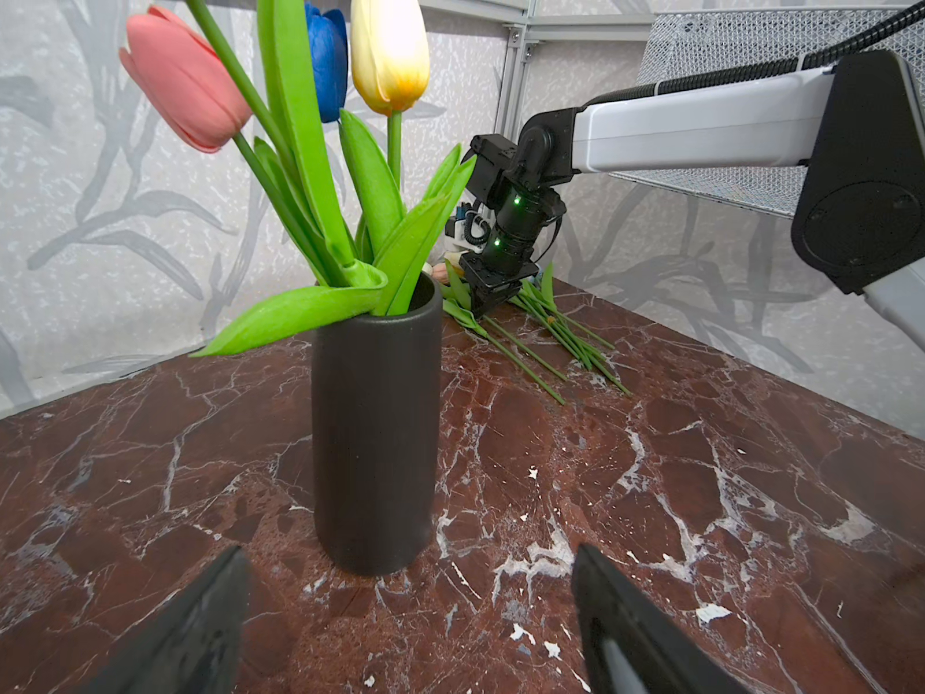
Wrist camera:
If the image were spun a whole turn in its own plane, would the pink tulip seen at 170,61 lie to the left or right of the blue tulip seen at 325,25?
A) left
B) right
A) left
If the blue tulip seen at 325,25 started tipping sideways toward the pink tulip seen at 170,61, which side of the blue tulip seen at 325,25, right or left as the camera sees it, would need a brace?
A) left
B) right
A) left
